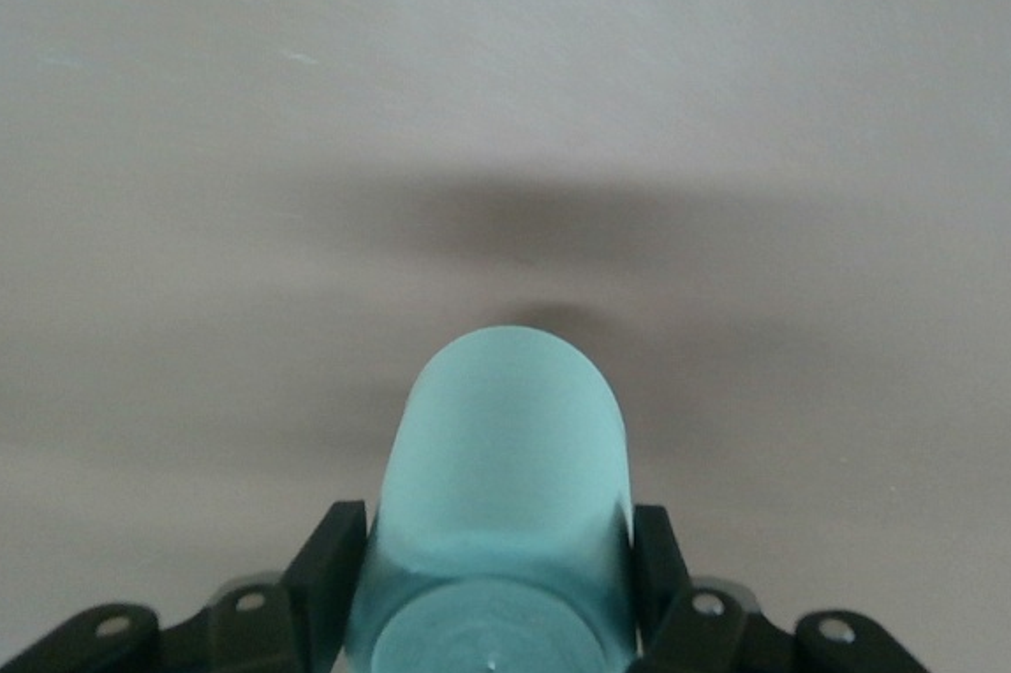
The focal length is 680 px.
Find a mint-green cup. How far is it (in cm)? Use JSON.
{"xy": [492, 605], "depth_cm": 12.2}
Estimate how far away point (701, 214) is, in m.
0.261
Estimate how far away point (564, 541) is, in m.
0.128
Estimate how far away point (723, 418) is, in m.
0.281
